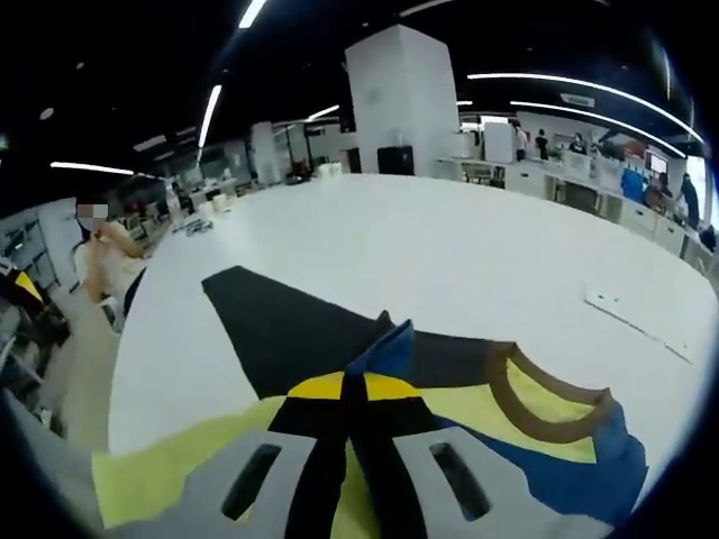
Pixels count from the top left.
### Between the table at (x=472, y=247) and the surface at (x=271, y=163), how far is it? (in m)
~5.890m

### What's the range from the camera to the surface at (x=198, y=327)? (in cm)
~26.9cm

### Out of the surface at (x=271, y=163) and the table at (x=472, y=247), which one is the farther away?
The surface at (x=271, y=163)

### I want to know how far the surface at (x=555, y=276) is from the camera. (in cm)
~26.3cm

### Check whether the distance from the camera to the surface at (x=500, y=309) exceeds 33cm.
No

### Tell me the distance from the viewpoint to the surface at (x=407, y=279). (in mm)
~316mm

